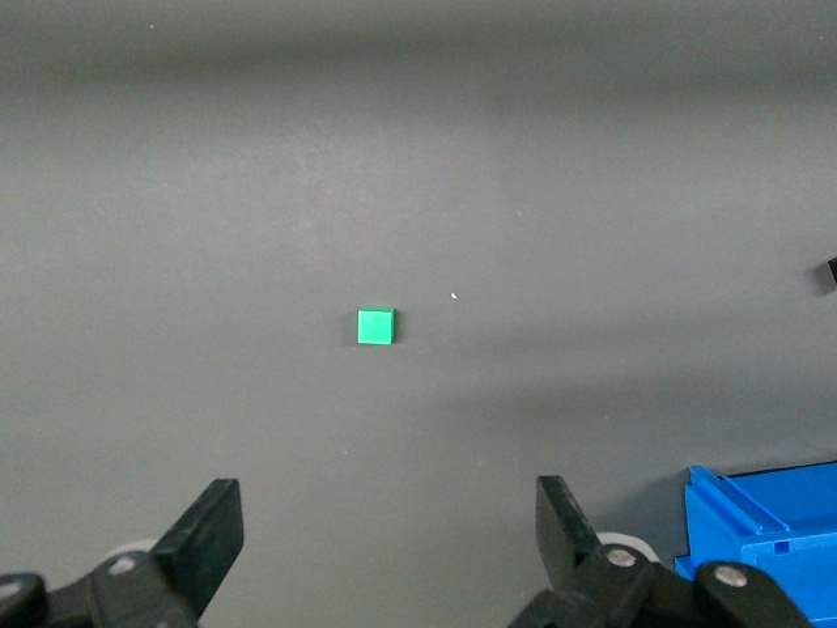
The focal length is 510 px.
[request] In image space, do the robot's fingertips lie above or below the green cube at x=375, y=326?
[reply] below
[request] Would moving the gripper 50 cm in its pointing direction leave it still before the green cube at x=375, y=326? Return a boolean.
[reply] false
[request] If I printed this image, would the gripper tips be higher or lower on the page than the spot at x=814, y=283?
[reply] lower
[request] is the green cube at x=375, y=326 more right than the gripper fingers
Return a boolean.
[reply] false
